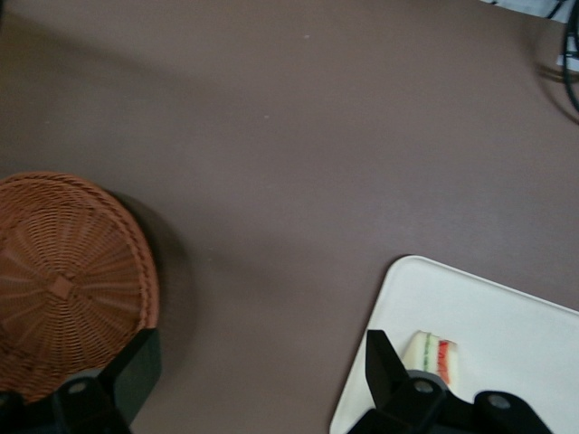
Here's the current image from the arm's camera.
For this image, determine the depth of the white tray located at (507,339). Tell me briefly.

Depth: 0.419 metres.

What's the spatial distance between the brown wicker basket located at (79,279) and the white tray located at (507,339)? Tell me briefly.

Roughly 0.538 metres.

